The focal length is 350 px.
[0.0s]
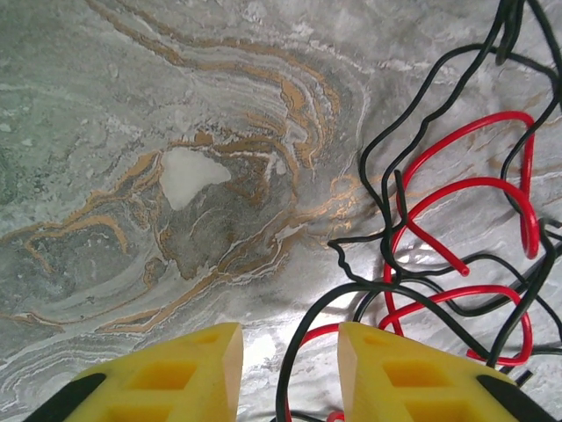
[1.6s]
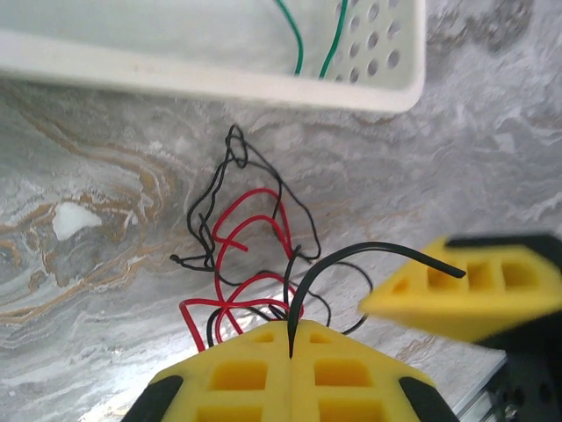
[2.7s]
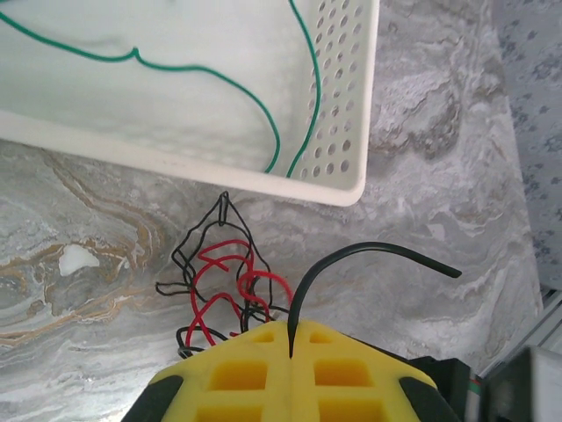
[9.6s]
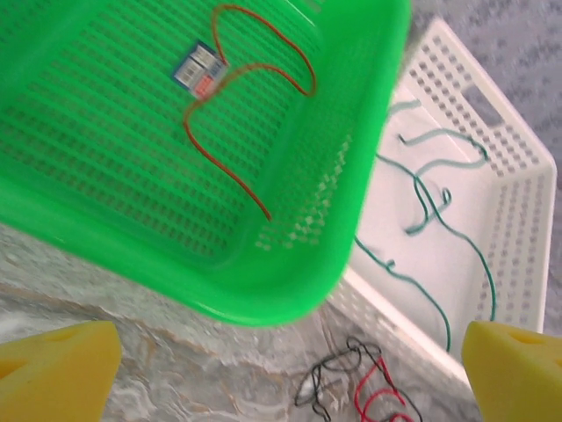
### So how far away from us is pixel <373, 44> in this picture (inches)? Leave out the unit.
12.3

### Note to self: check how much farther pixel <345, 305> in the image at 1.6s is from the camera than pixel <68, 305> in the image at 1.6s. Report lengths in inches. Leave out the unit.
3.1

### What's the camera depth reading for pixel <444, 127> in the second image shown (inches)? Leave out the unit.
11.4

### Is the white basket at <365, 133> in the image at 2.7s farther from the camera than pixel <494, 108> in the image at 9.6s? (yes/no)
no

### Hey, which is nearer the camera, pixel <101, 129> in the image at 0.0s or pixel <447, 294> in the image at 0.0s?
pixel <101, 129> in the image at 0.0s

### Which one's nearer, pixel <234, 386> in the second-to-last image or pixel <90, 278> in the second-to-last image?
pixel <234, 386> in the second-to-last image

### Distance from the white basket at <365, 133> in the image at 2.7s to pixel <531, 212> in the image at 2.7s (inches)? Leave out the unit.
20.6

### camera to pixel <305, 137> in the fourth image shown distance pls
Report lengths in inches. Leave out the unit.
12.0

